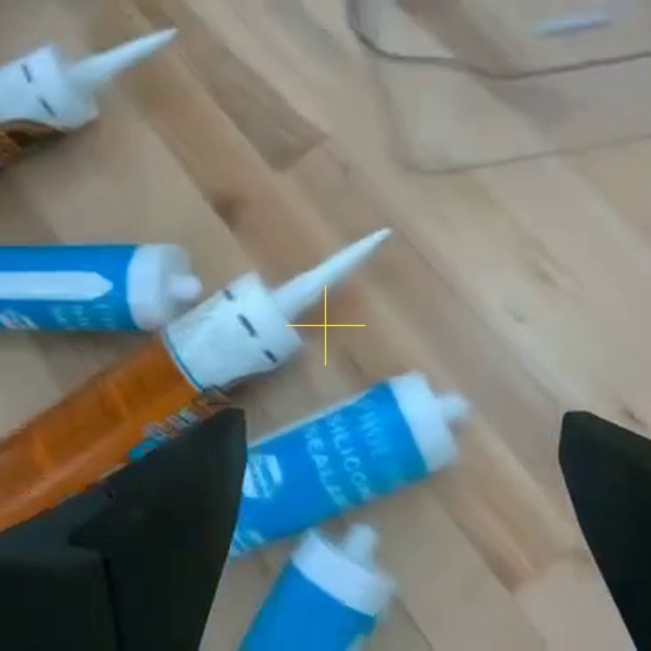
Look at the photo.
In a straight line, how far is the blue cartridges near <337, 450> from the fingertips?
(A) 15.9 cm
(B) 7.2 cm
(A)

